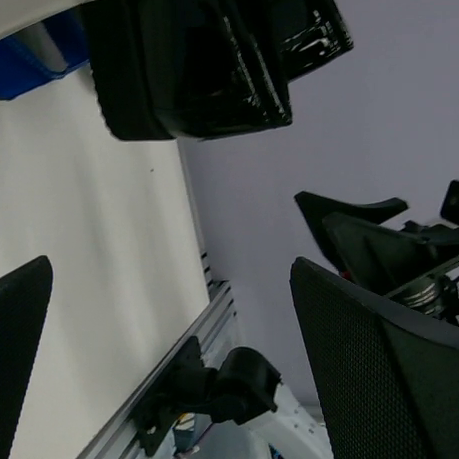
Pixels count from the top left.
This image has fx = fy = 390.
> Supposing the image were spun a quarter turn four times, would the black shoe lie to the right or left of the blue sneaker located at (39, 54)?
Options: left | right
right
> Does the left half of the photo contain more or less of the blue sneaker than the right half?
Options: less | more
more
